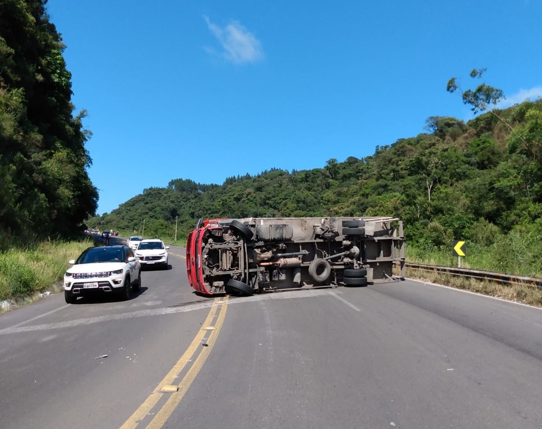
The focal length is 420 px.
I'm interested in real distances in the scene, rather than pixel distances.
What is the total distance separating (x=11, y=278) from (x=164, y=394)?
966 cm

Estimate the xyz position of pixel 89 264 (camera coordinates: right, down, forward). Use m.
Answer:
(-5.17, 1.43, 12.02)

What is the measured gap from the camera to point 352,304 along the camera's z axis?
1095 cm

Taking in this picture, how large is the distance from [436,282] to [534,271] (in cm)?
312

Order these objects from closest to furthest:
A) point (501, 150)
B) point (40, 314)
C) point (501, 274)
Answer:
1. point (40, 314)
2. point (501, 274)
3. point (501, 150)

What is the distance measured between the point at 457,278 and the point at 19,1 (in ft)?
95.3

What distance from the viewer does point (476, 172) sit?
54.3m

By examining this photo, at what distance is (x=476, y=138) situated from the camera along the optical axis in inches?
2911

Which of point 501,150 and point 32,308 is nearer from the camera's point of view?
point 32,308

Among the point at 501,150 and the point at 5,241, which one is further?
the point at 501,150

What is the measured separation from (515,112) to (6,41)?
3581 centimetres

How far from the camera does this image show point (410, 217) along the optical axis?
38094mm

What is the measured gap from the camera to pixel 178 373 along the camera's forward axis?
569cm

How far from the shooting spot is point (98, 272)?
11617 millimetres

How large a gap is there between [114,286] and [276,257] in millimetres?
4756

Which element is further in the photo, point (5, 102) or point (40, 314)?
point (5, 102)

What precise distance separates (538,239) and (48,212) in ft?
90.7

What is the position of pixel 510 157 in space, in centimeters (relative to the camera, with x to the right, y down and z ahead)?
(2934, -701, 5175)

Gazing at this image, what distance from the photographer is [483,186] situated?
4203 cm

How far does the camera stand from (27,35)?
1112 inches

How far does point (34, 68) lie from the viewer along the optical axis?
29.7m

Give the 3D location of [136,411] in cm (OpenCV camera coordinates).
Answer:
(-144, 210, 452)

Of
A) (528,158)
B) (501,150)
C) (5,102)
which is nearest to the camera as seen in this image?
(5,102)
